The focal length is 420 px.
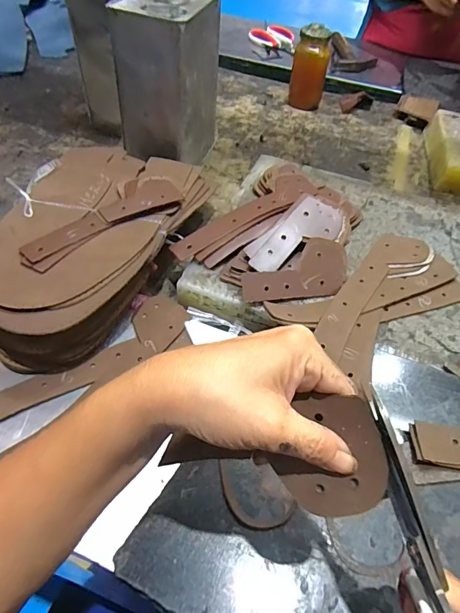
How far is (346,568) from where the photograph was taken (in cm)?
30.5

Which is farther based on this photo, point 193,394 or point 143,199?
point 143,199

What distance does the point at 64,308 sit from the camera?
1.308 ft

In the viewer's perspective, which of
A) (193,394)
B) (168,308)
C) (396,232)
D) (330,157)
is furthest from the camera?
(330,157)

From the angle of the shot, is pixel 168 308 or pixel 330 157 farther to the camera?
pixel 330 157

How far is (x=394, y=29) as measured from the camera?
98.2cm

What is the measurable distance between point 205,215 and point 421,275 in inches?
12.20

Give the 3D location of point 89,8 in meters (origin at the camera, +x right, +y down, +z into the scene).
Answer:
(-0.207, -0.439, 0.612)

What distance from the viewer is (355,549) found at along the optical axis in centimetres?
31.2

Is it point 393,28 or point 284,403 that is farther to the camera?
point 393,28

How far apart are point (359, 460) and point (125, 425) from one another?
11.8 centimetres

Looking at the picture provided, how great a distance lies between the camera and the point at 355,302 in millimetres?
455

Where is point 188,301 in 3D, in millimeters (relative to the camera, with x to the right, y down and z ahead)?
(-47, -6, 486)

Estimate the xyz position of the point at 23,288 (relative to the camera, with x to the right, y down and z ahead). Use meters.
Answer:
(-0.195, -0.017, 0.402)

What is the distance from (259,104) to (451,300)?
597 mm

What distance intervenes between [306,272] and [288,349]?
27.3 centimetres

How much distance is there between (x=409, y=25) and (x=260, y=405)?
43.82 inches

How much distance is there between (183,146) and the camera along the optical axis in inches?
24.33

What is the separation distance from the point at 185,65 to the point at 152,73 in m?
0.047

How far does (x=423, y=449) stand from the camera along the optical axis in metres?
0.342

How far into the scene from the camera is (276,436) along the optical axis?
0.192m

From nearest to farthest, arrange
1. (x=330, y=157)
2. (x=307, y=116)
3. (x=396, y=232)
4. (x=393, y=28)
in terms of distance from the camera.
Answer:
(x=396, y=232), (x=330, y=157), (x=307, y=116), (x=393, y=28)

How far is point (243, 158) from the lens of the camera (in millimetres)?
722
